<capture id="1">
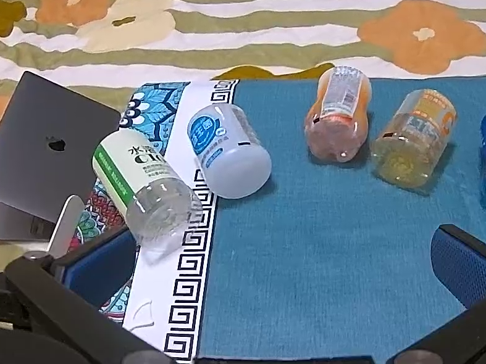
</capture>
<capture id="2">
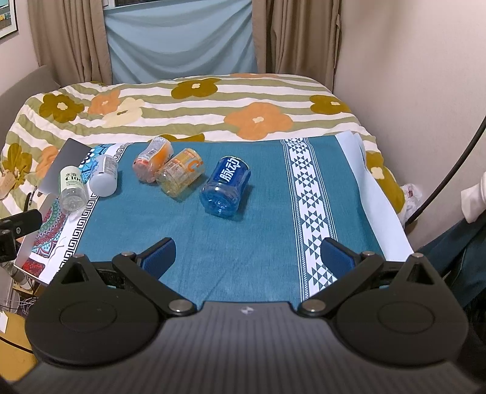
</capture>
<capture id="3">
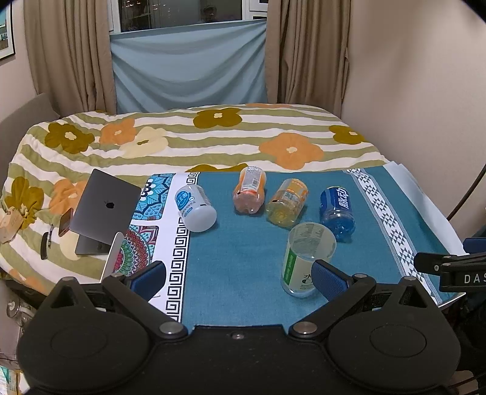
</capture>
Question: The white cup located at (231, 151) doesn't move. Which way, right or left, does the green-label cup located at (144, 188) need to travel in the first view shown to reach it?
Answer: right

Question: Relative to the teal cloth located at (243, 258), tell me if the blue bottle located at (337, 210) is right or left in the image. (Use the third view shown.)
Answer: right

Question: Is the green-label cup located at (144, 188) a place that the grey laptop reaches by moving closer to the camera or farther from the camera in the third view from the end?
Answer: closer

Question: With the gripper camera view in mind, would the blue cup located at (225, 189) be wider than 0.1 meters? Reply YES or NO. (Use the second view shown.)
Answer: NO

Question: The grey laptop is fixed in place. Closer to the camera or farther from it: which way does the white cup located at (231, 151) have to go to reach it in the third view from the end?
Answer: farther

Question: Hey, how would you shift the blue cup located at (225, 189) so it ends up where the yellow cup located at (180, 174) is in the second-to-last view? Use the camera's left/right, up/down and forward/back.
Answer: 0.080 meters to the left, 0.025 meters up, 0.041 meters forward

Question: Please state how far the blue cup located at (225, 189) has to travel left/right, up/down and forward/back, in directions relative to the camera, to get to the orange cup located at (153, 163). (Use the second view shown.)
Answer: 0.143 meters to the left, 0.047 meters up, 0.066 meters forward

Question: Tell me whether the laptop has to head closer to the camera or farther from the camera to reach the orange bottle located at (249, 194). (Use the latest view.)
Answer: closer

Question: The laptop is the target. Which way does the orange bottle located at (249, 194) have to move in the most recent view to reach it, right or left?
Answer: left

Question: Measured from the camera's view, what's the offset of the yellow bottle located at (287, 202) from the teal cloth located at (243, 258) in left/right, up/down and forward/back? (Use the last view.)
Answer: 0.075 meters to the right, 0.093 meters up, 0.011 meters forward

